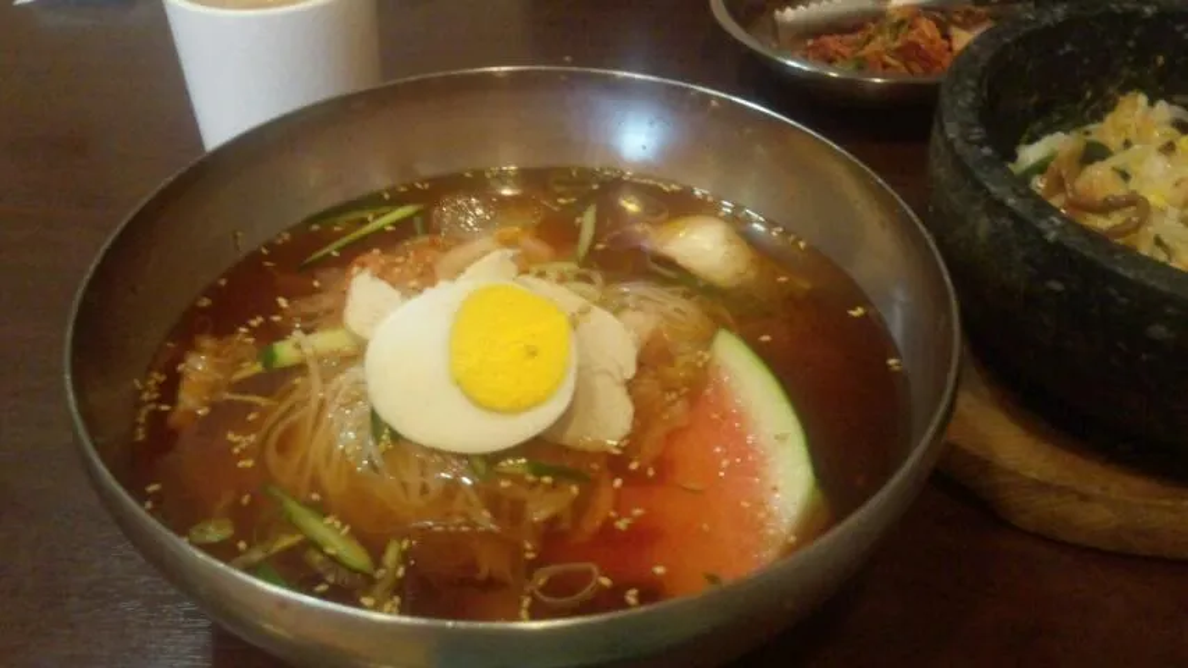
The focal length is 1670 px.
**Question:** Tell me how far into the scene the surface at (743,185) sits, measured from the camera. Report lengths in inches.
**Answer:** 19.5 inches

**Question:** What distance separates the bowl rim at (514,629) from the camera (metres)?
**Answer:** 0.329 metres

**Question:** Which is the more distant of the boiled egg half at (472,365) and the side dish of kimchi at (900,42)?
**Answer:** the side dish of kimchi

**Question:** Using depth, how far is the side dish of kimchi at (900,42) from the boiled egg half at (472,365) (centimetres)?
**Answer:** 26.4 centimetres

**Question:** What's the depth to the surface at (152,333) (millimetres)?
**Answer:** 437 millimetres

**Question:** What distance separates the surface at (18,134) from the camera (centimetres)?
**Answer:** 58.0 centimetres

